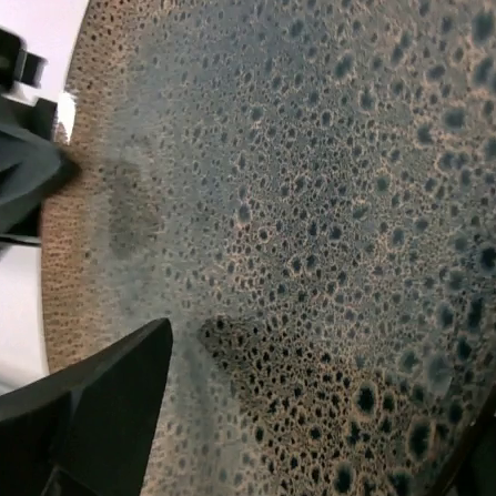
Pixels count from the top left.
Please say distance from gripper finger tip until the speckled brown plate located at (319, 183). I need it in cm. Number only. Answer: 5.2
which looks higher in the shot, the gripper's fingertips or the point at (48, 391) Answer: the gripper's fingertips
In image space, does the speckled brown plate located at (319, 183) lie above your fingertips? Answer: yes
